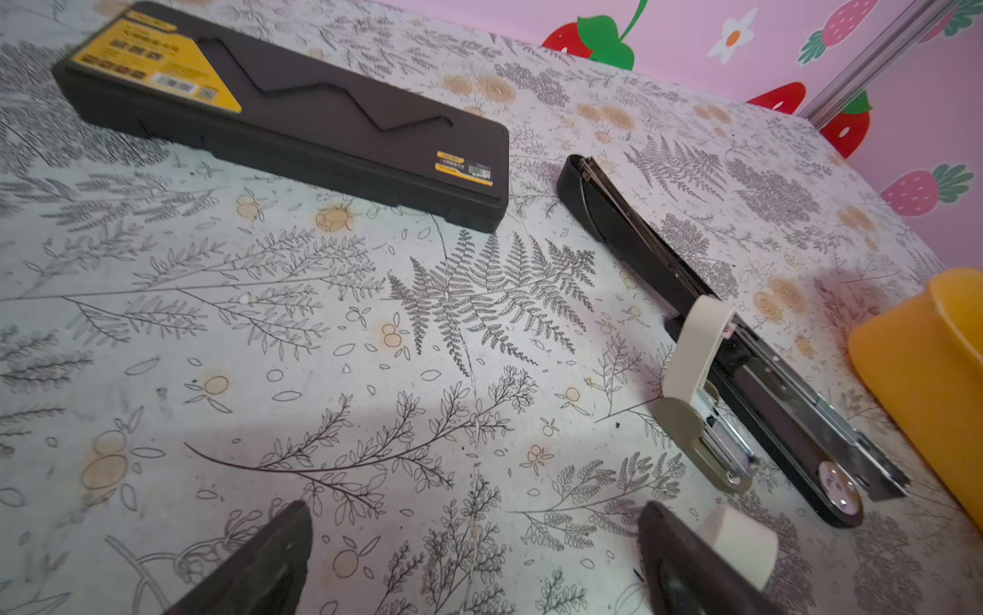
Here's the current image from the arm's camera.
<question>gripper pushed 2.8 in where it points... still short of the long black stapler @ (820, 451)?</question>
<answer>yes</answer>
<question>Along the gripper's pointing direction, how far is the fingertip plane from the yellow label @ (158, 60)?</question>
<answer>I'd say 6.9 in.</answer>
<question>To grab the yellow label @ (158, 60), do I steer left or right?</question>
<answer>Going by the photo, left.</answer>
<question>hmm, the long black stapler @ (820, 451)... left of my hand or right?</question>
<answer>The answer is right.</answer>
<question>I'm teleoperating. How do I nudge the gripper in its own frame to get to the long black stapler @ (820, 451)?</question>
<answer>It's 8.3 in to the right, 2.8 in down and 3.5 in forward.</answer>
